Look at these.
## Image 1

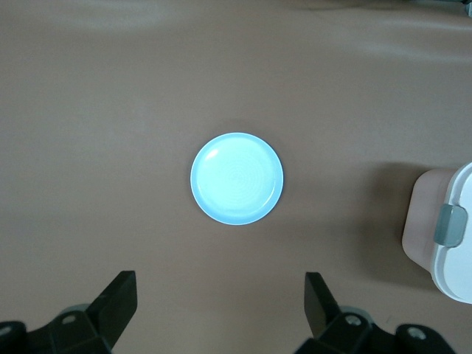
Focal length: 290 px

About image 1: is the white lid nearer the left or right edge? right
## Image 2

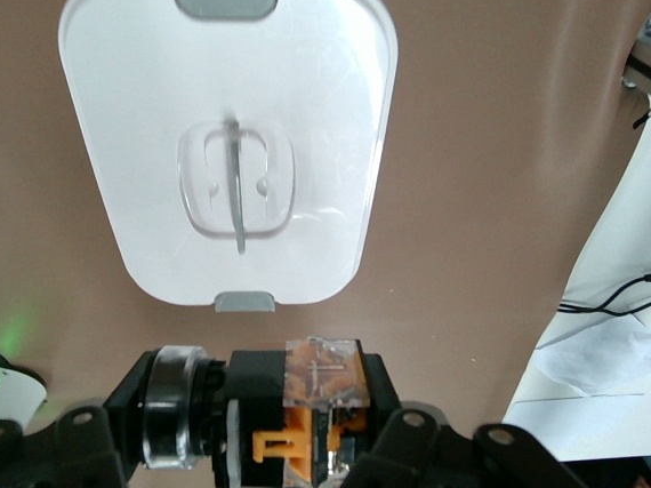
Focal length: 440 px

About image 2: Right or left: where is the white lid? left
